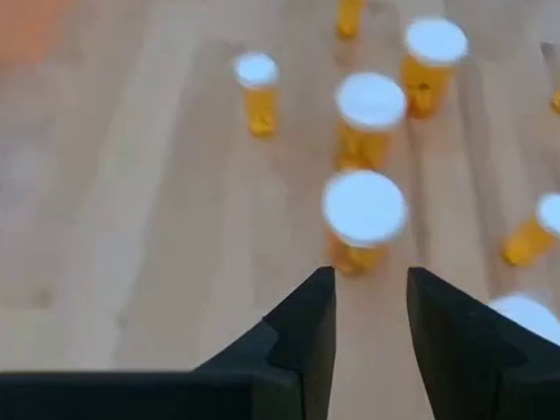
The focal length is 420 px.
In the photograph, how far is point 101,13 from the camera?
1.336ft

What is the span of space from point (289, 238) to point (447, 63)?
0.17 meters

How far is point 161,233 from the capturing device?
0.30m

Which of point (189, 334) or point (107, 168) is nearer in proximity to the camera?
point (189, 334)

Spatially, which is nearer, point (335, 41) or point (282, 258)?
point (282, 258)

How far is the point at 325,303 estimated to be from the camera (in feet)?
0.27

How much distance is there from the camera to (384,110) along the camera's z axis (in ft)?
0.85

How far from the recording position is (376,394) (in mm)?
239

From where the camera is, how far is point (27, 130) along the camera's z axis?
1.125 ft

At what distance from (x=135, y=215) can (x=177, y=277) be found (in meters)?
0.06

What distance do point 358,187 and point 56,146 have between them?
236 millimetres

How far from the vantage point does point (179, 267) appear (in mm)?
284

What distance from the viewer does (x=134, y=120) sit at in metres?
0.34

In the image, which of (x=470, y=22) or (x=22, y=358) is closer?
(x=22, y=358)

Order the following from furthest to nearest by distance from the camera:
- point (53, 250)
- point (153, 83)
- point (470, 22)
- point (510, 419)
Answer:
point (470, 22) → point (153, 83) → point (53, 250) → point (510, 419)

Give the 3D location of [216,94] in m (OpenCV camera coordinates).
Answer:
(-0.051, -0.096, 0.357)

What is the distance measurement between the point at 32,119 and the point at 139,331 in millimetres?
197

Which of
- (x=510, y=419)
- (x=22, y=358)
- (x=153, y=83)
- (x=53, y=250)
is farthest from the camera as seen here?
(x=153, y=83)

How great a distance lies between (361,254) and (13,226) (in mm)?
233

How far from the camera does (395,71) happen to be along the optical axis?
36.6 cm

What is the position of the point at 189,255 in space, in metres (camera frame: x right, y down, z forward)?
(-0.059, 0.031, 0.288)

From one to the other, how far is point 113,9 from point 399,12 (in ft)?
0.89

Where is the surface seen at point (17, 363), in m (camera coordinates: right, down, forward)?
(-0.150, 0.089, 0.259)
